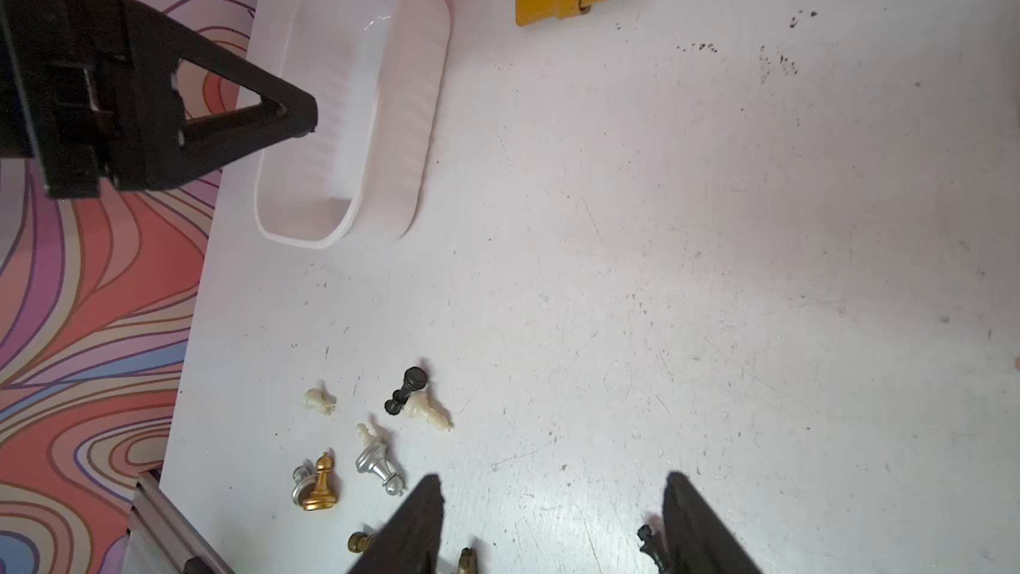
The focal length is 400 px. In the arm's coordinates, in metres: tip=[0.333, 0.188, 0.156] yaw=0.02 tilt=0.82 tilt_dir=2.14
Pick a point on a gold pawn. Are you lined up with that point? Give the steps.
Gold pawn: at (321, 499)
Spot straight below the gripper: (688, 416)
Offset right in the picture ≈ -0.308 m
Offset up in the picture ≈ -0.082 m
Picture right, in the arm's axes = (cos(yaw), sin(yaw)) = (cos(0.02), sin(0.02)) = (1.000, 0.020)
Picture up, in the arm's axes = (-sin(yaw), cos(yaw)) = (-0.020, 1.000)
Move = offset right · picture right + offset up · picture up = -0.308 · (1.000, 0.020) + (-0.082) · (-0.020, 1.000) = (-0.306, -0.088) m
Goal = tip + move = (0.333, 0.188) + (-0.306, -0.088) = (0.027, 0.100) m
Distance to move = √((-0.306)² + (-0.088)²) = 0.318 m
Lined up (within 0.02 m)? 0.318 ≥ 0.02, so no
